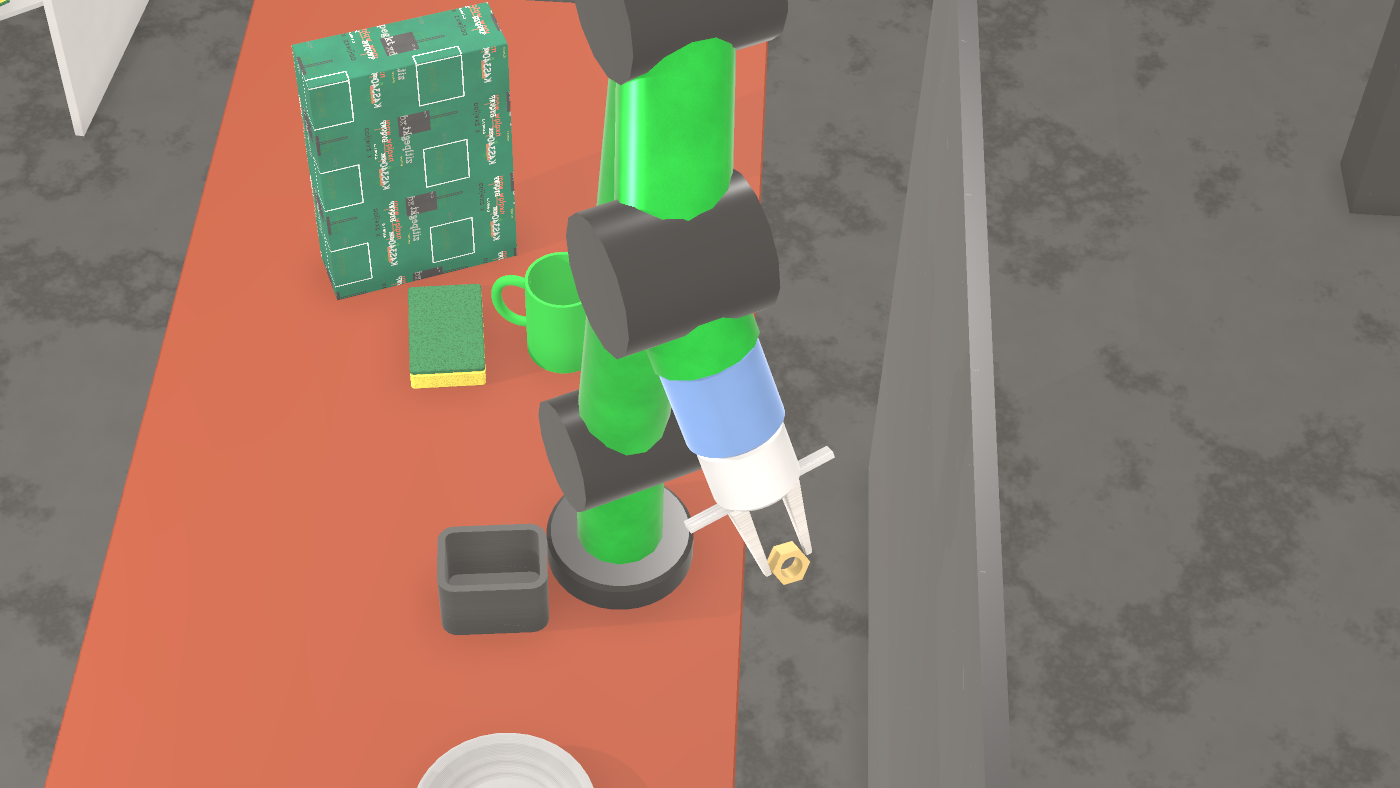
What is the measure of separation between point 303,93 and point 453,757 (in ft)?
2.065

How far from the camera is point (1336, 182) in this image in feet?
11.856

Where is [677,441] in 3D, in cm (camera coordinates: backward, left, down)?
(-193.0, 1.9, 4.0)

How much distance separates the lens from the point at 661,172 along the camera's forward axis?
1.473 metres

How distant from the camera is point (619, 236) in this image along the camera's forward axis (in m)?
1.468

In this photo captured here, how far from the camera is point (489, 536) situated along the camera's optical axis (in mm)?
2027

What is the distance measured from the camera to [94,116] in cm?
362.7

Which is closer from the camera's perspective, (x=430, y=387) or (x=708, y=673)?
(x=708, y=673)

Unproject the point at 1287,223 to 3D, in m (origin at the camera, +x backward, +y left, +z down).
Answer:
(-3.552, -0.909, -0.264)

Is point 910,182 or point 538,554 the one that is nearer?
point 538,554

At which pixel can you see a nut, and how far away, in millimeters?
(793, 570), 1663 millimeters

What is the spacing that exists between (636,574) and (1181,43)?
2112 mm

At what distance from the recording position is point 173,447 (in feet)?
7.071

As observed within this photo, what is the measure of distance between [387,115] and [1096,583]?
137.8cm

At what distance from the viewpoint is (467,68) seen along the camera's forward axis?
211.5 centimetres

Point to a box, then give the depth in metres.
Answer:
(409, 148), 2.163 metres

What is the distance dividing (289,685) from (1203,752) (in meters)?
1.390

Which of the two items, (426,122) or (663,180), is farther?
(426,122)

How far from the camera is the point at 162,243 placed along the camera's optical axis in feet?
11.332
